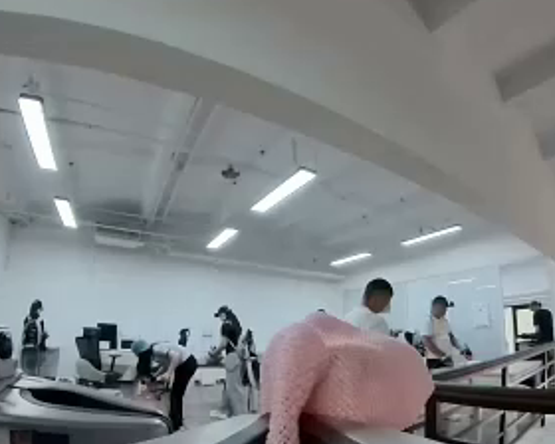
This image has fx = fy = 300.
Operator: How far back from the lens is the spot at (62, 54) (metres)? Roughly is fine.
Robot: 0.9 meters
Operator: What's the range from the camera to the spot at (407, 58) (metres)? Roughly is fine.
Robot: 1.9 meters
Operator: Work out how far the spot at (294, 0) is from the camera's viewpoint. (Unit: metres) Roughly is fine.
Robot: 1.4 meters
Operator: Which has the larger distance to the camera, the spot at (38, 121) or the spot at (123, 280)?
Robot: the spot at (123, 280)
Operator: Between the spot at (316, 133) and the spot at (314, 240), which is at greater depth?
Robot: the spot at (314, 240)
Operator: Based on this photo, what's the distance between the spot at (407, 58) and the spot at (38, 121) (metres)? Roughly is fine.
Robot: 3.0 meters
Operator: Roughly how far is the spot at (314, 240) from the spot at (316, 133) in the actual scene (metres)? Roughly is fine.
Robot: 5.5 meters
